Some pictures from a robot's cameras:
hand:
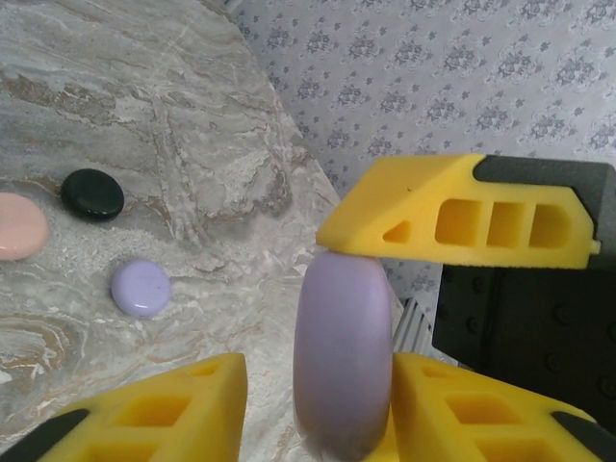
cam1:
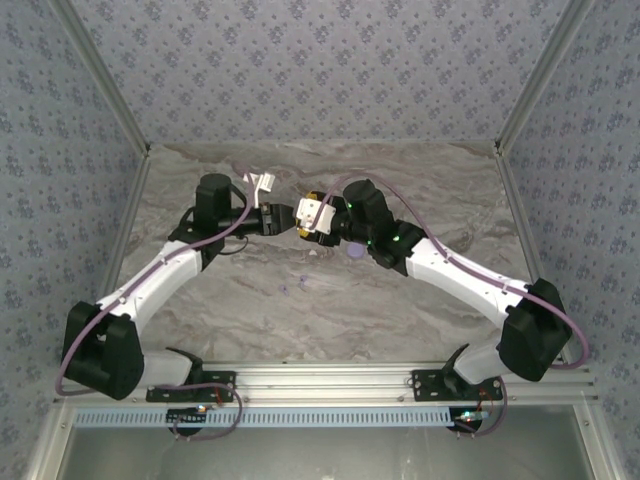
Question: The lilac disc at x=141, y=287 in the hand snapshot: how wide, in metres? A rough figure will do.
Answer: Somewhere near 0.05 meters.

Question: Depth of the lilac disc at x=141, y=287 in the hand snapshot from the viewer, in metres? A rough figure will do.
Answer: Looks like 0.31 meters.

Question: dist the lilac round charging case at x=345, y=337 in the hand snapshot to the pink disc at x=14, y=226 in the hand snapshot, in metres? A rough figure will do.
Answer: Roughly 0.29 meters in a straight line.

